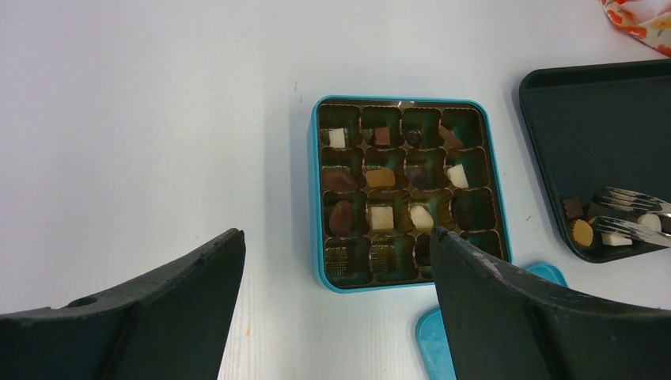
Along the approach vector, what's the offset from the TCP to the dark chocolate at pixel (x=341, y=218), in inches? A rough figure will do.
4
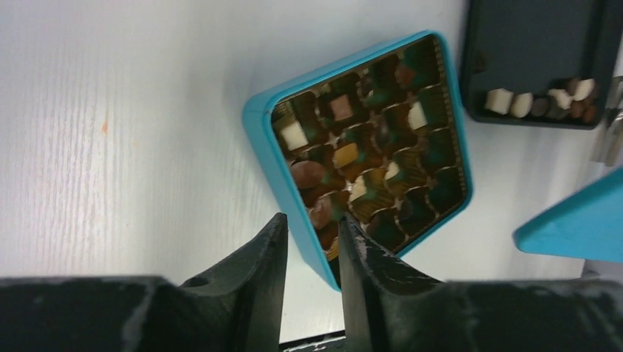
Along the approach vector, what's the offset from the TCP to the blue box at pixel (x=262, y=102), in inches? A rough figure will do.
4
